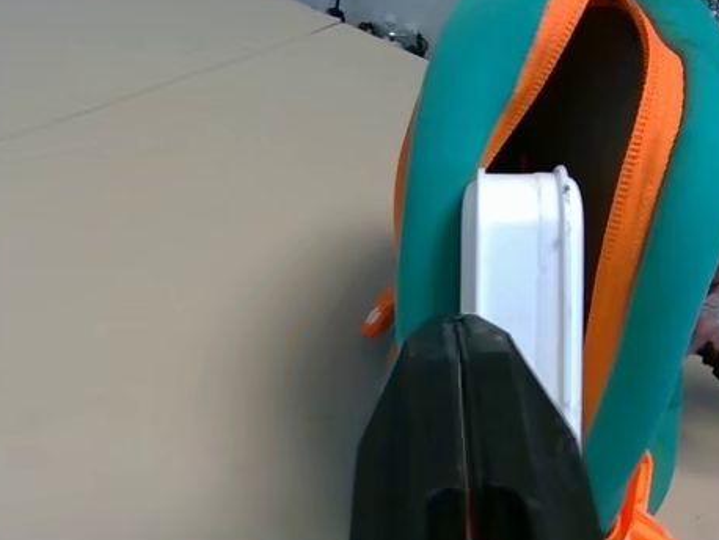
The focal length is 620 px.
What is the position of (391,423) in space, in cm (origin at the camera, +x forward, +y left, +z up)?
(8.6, -0.5, -2.2)

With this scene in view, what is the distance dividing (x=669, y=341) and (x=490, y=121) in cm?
7.7

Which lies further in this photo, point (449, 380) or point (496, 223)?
point (496, 223)

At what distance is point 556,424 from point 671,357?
0.318ft

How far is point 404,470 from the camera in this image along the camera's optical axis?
7.6 centimetres

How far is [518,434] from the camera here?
0.259 ft

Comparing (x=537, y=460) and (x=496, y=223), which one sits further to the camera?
(x=496, y=223)

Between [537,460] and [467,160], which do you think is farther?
[467,160]

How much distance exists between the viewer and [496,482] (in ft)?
0.236

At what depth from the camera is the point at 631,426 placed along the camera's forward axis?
16.8 centimetres

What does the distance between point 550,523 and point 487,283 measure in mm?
75

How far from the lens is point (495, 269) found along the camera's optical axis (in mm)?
136

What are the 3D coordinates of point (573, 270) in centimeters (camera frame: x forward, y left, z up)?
(13.7, -4.8, 0.0)

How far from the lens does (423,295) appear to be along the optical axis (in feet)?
0.526

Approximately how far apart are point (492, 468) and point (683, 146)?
4.62 inches

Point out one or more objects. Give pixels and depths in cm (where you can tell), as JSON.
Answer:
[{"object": "pencil case", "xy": [514, 258], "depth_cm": 13.6}, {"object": "ball chain", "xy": [713, 7]}]

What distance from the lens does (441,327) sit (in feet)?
0.344

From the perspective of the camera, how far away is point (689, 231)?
151mm
